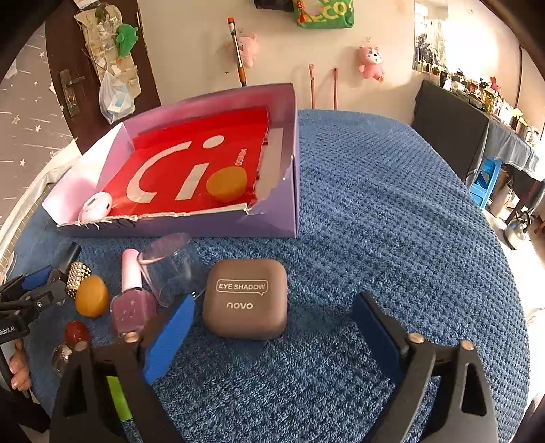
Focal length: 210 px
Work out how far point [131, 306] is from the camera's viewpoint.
Approx. 10.9 centimeters
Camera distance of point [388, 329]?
Approx. 7.1 centimeters
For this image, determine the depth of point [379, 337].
Approx. 7.4 centimeters
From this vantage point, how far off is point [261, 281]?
Approx. 11.5 centimeters
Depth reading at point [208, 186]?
Approx. 17.6 centimeters
